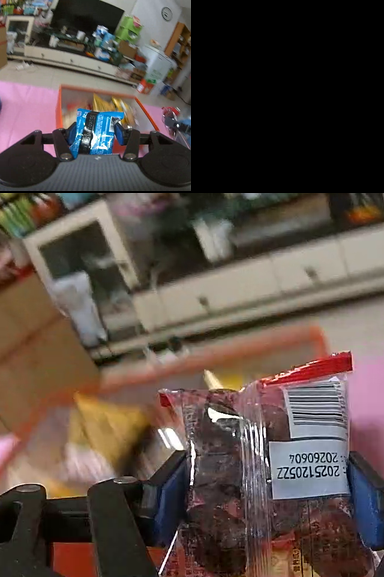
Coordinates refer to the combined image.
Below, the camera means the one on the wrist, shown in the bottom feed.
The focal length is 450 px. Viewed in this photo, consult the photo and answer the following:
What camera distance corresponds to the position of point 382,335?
4.153 ft

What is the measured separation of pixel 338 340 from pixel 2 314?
3.949ft

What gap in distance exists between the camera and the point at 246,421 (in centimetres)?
13.2

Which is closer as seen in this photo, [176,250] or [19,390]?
[19,390]

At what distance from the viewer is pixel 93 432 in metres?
0.345

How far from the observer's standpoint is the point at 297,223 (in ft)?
4.832

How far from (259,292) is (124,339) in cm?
62.0

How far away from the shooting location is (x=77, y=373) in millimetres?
1764

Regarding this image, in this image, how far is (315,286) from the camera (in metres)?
1.484

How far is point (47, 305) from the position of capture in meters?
1.712

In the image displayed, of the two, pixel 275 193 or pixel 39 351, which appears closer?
pixel 275 193

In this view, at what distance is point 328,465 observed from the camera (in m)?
0.121

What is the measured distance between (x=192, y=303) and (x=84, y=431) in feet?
4.425

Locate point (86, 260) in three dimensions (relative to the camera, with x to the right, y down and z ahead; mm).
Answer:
(-480, -539, 1899)

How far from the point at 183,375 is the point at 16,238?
72.65 inches

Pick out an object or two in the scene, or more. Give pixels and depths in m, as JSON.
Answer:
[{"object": "red packet", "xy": [274, 491], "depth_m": 0.123}]

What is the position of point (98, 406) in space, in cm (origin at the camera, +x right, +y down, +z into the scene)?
(-7.7, 1.8, 36.2)

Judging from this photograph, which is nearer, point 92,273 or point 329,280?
point 329,280
